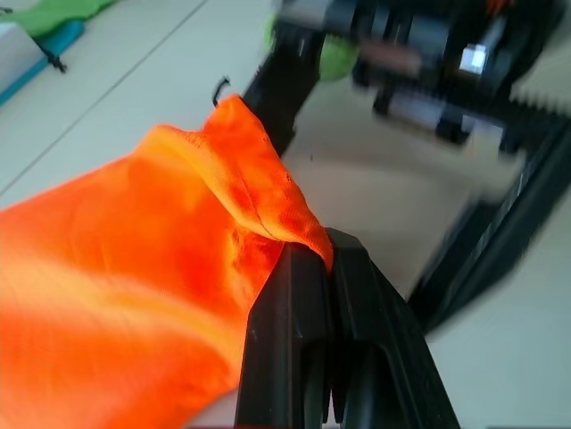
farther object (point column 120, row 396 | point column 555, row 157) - Point column 120, row 396
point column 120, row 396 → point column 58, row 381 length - 0.026 m
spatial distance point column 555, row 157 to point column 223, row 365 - 0.107 m
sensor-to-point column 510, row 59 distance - 0.088 m
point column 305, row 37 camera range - 0.119 m
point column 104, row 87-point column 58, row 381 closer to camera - Point column 58, row 381
